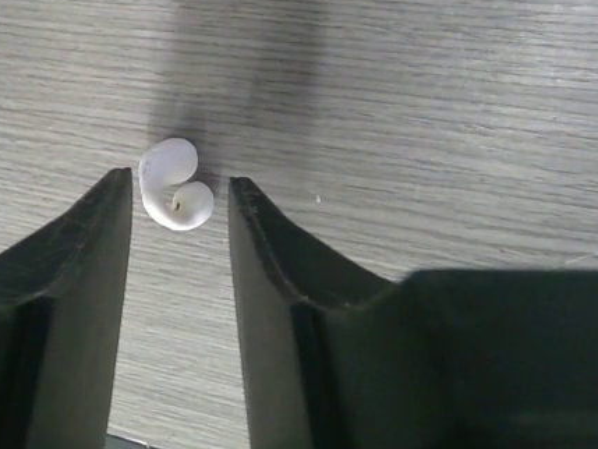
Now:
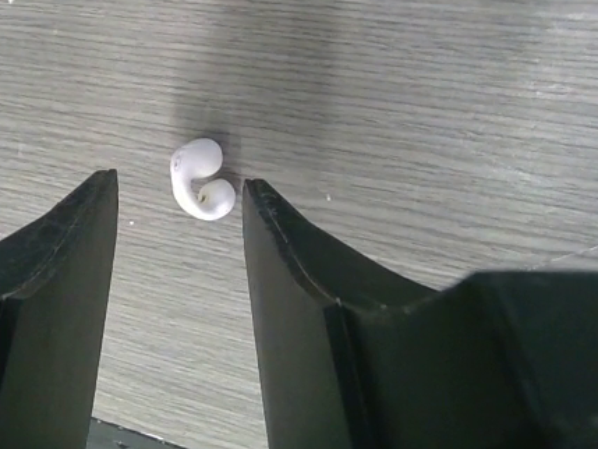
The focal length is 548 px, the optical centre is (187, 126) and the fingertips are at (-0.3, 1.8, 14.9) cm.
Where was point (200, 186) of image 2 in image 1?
[174, 190]
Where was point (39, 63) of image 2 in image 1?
out of view
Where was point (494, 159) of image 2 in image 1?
[505, 155]
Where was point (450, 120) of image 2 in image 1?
[457, 112]
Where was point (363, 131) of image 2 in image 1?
[357, 126]
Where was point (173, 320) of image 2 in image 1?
[152, 327]
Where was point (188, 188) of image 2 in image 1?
[160, 193]
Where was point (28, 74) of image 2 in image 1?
out of view
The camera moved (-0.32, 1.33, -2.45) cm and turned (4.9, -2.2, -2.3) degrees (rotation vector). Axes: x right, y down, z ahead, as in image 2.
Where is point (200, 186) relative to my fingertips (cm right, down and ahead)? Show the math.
Same point in image 1: (174, 190)
Lens distortion: small
Without the rotation = (174, 190) rotated by (-4.9, 2.2, 2.3) degrees = (191, 238)
Disparity in y = 238 - 186 = 52 px
Pixels from centre = 238 - 126 = 112 px
Depth = (focal length × move down - pixels from centre × move ahead) / disparity = (548 × 1.33 - 112 × (-2.45)) / 52 = (728.84 - (-274.4)) / 52 = 1003.24 / 52 = 19.3 cm
Right of the camera = (x - centre x) × depth / focal length = (200 - 187) × 19.3 / 548 = 0.5 cm
Down from the camera = (y - centre y) × depth / focal length = (186 - 126) × 19.3 / 548 = 2.1 cm
Offset = (right, down, depth) - fingertips = (0.5, 2.1, 19.3) - (-0.3, 1.8, 14.9) = (0.8, 0.3, 4.4) cm
If I closed now, would that point be between the fingertips? no
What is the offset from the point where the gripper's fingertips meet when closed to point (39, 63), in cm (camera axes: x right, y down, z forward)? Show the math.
Same point in image 1: out of view, so can't triangulate
Depth ≈ 20.4 cm
Right of the camera = (x - centre x) × depth / focal length = (39 - 187) × 20.4 / 548 = -5.5 cm
Down from the camera = (y - centre y) × depth / focal length = (63 - 126) × 20.4 / 548 = -2.3 cm
Offset = (right, down, depth) - fingertips = (-5.5, -2.3, 20.4) - (-0.3, 1.8, 14.9) = (-5.2, -4.1, 5.5) cm
If I closed now, would that point be between the fingertips? no
